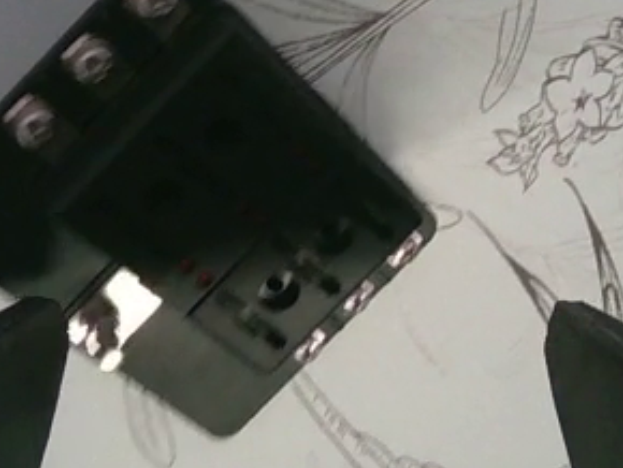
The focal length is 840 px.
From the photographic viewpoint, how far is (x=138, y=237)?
14.9cm

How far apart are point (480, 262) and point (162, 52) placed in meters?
0.094

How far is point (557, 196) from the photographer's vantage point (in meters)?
0.200

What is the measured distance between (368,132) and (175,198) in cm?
4.9

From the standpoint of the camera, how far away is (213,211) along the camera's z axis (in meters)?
0.152

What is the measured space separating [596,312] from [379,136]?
0.064m

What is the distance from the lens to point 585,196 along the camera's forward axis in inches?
7.99

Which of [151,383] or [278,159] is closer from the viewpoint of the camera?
[278,159]

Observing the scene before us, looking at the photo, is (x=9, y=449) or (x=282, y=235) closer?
(x=9, y=449)

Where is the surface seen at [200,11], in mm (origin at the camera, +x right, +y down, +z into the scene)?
(-20, -39, 147)

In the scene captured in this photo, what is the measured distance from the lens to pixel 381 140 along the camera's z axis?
18.0 centimetres

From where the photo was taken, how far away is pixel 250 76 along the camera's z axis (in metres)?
0.145

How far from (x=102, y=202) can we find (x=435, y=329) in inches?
3.66

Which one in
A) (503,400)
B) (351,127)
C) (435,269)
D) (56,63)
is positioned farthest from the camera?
(503,400)

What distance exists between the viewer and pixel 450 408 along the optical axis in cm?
21.6

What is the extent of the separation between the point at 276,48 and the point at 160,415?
3.36 inches

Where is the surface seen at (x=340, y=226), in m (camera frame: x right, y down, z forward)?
(0.006, -0.001, 0.162)

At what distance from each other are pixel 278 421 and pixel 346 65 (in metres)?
0.086

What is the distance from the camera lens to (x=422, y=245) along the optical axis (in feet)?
0.626

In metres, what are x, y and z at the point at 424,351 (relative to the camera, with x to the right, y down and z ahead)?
(0.027, 0.028, 0.206)

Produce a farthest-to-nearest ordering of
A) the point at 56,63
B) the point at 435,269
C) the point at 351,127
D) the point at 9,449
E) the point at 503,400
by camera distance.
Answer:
the point at 503,400
the point at 435,269
the point at 351,127
the point at 56,63
the point at 9,449

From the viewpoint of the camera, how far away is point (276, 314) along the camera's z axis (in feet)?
0.541

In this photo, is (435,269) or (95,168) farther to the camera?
(435,269)
